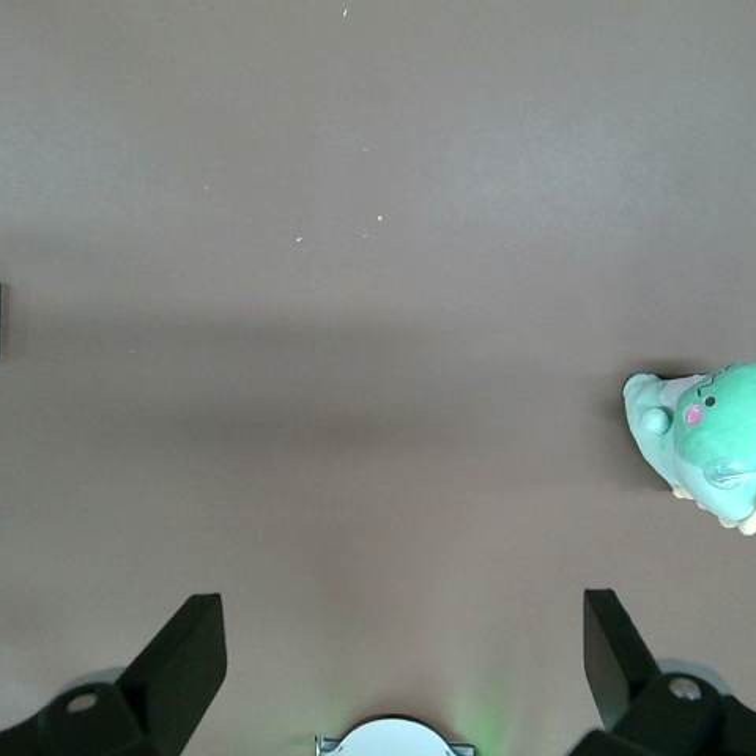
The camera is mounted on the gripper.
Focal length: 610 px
> Which way is the plush toy at pixel (726,433), left or right of the gripper jaws?
right
> How much distance separates the camera from the plush toy at pixel (726,433), in centimeters? Roughly is fine. Spell it out.
forty-five centimetres
